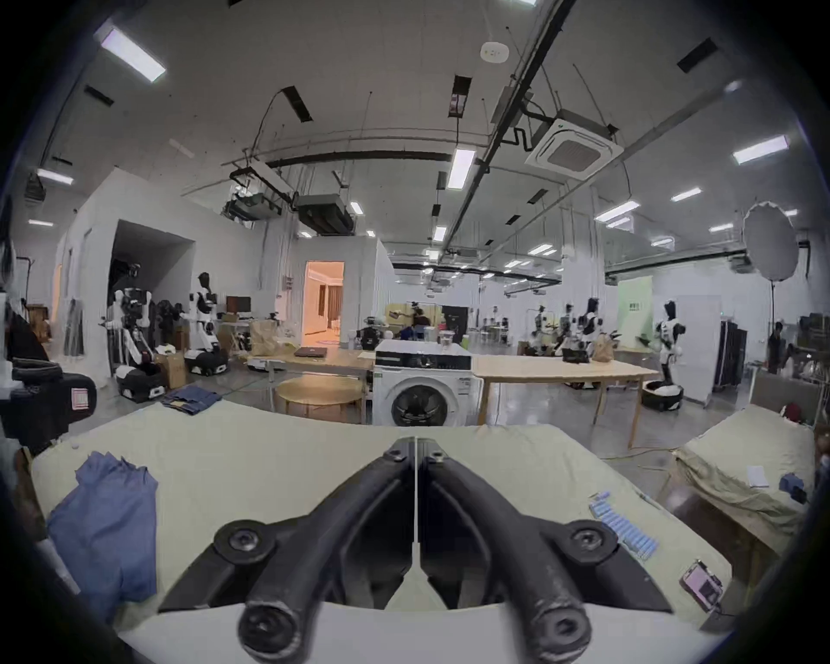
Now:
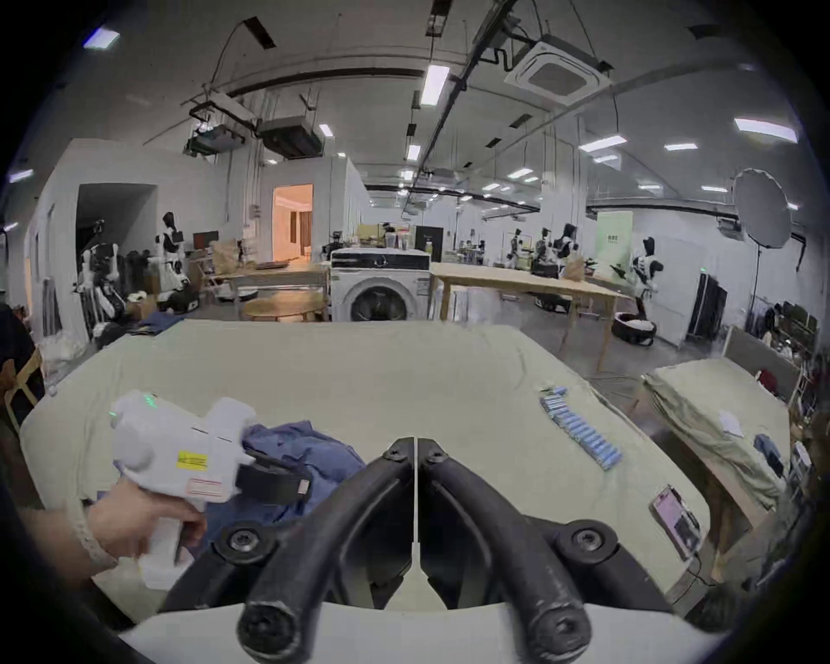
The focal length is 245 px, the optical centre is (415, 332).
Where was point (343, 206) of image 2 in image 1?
[372, 285]
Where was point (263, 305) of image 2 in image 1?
[300, 390]
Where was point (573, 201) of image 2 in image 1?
[592, 271]
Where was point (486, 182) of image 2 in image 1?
[508, 259]
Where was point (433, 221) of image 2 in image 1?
[457, 298]
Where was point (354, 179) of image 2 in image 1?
[383, 257]
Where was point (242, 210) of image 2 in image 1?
[275, 280]
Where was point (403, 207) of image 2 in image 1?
[427, 284]
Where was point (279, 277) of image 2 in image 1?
[319, 366]
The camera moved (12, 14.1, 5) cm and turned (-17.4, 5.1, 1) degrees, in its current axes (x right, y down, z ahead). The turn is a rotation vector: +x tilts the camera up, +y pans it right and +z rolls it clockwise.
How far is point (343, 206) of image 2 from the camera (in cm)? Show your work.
Same point in image 1: (372, 285)
Lens distortion: too large to triangulate
Estimated depth ≈ 551.0 cm
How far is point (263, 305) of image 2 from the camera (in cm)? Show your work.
Same point in image 1: (300, 390)
Lens distortion: too large to triangulate
Estimated depth ≈ 167.8 cm
